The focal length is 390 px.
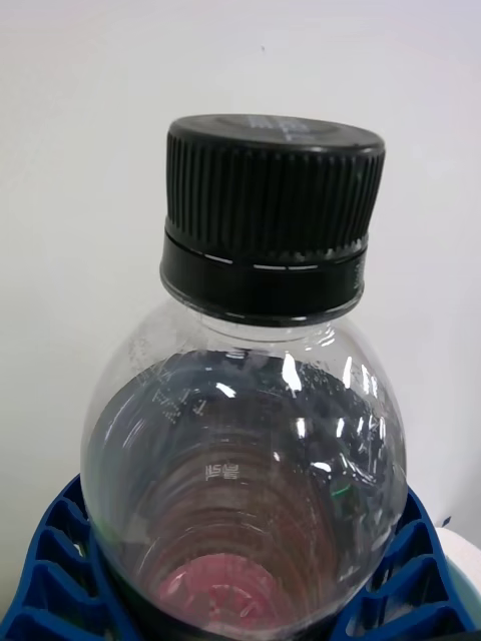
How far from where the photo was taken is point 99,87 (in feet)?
0.88

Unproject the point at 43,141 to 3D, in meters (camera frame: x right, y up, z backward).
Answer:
(-0.132, 0.122, -0.264)

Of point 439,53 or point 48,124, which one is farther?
point 439,53

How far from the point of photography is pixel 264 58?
12.02 inches

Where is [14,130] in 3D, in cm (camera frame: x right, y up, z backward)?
(-14.9, 12.7, -25.9)

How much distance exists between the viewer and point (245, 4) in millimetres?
289

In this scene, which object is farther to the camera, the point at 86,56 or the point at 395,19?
the point at 395,19

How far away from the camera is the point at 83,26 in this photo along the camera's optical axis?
0.26 metres

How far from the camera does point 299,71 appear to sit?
31.9 cm

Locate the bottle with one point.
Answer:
(247, 450)

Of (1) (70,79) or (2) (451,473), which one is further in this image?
(2) (451,473)

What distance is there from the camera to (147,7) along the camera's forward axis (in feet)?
0.88

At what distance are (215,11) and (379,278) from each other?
0.28 meters

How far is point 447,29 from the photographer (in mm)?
358

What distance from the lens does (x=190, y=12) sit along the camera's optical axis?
27.7 centimetres

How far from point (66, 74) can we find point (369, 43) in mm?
250

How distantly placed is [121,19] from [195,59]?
0.178ft

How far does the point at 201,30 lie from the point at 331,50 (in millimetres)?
112
